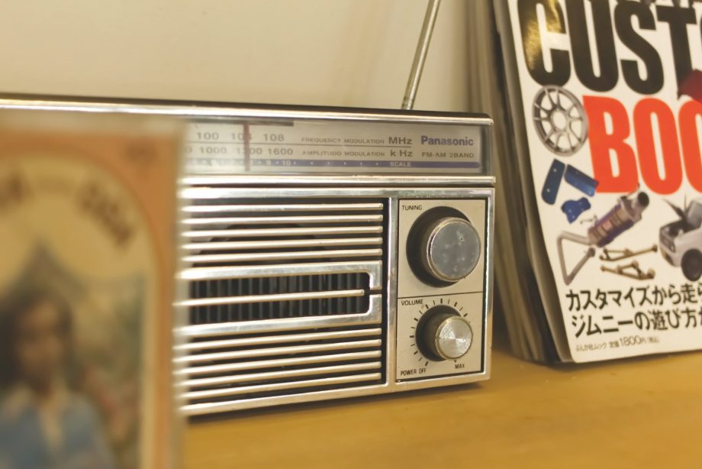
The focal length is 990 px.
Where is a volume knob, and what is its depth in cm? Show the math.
Location: (443, 334)
Endpoints: (420, 321), (469, 348)
Apparent size = √((469 − 420)² + (348 − 321)²) = 56 px
Physical size ≈ 2.8 cm
Distance from the camera = focal length × physical size ÷ apparent size = 990 × 2.8 ÷ 56 = 49.5 cm
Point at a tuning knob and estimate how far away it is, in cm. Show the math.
Location: (442, 247)
Endpoints: (439, 285), (447, 208)
Apparent size = √((447 − 439)² + (285 − 208)²) = 77 px
Physical size ≈ 3.8 cm
Distance from the camera = focal length × physical size ÷ apparent size = 990 × 3.8 ÷ 77 = 48.9 cm
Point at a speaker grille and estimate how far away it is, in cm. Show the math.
Location: (280, 296)
Endpoints: (184, 408), (367, 200)
Apparent size = √((367 − 184)² + (408 − 200)²) = 277 px
Physical size ≈ 13.1 cm
Distance from the camera = focal length × physical size ÷ apparent size = 990 × 13.1 ÷ 277 = 46.8 cm
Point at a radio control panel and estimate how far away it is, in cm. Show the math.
Location: (440, 287)
Endpoints: (437, 376), (445, 200)
Apparent size = √((445 − 437)² + (376 − 200)²) = 176 px
Physical size ≈ 8.7 cm
Distance from the camera = focal length × physical size ÷ apparent size = 990 × 8.7 ÷ 176 = 48.9 cm
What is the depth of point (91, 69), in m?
0.57
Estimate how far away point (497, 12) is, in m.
0.57
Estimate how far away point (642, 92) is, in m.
0.59
